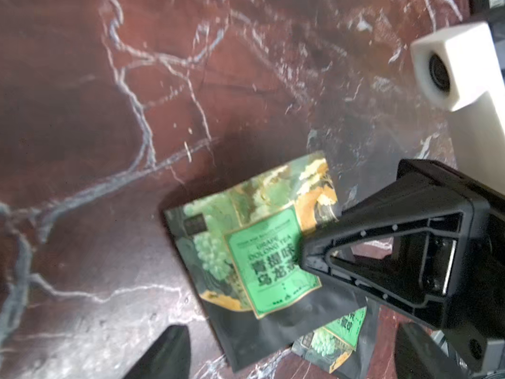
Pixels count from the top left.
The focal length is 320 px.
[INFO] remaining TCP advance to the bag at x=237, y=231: 2 inches.
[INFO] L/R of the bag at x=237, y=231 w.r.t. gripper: Left.
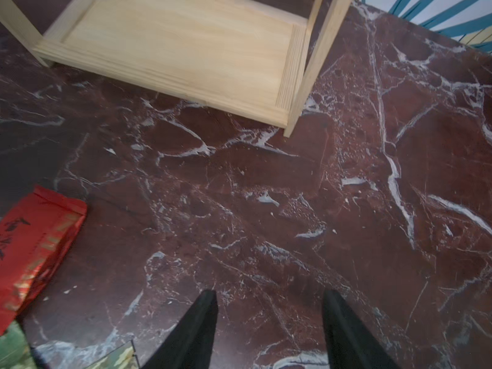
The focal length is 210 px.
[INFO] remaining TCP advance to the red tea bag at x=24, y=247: 3 inches.
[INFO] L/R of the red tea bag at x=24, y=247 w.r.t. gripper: Left.
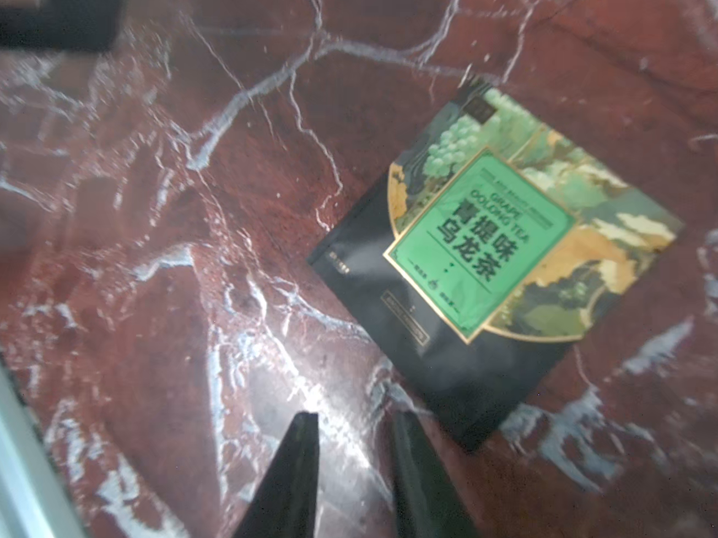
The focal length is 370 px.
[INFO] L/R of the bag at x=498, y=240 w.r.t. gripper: Right.
